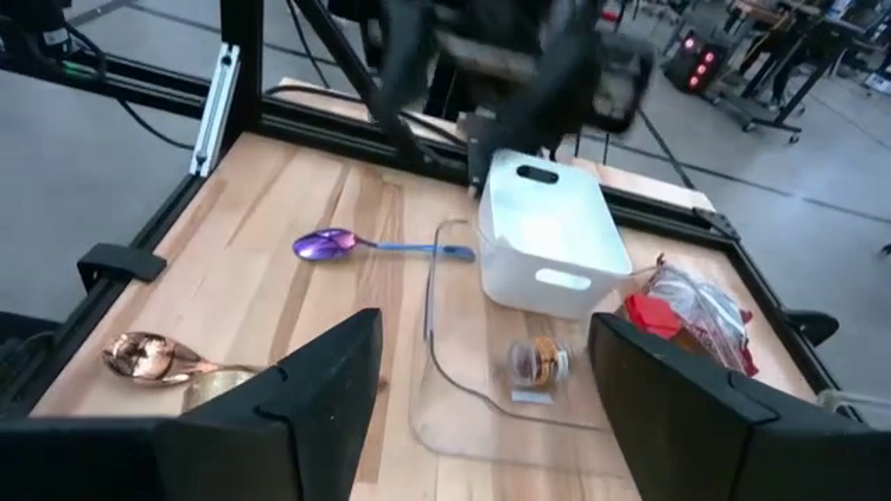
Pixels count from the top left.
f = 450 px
- how much further forward from the jaw tips to the container located at (554, 259)
Answer in mm.
- 305 mm
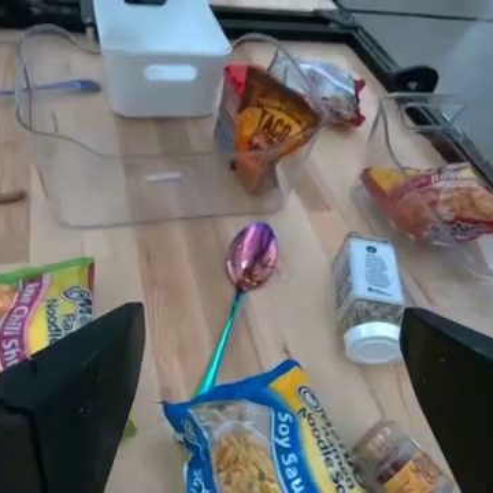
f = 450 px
- how much further forward from the jaw tips to the blue-and-yellow ramen packet
Answer in mm.
- 105 mm
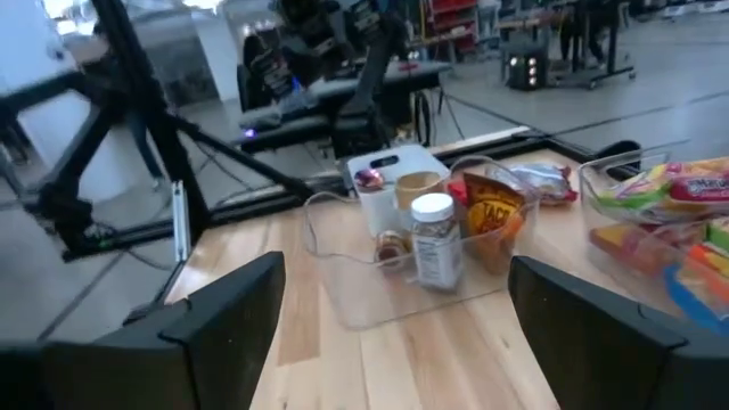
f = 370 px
- how much further forward from the jaw tips to the white printed label located at (439, 251)
Answer in mm.
- 244 mm
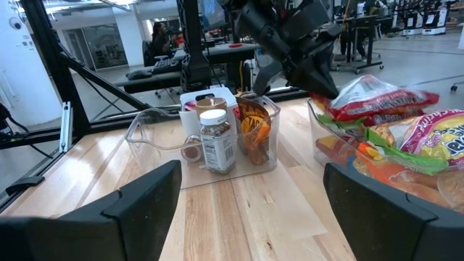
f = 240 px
- how much further forward from the jaw tips to the white printed label located at (220, 156)
Answer in mm.
- 260 mm
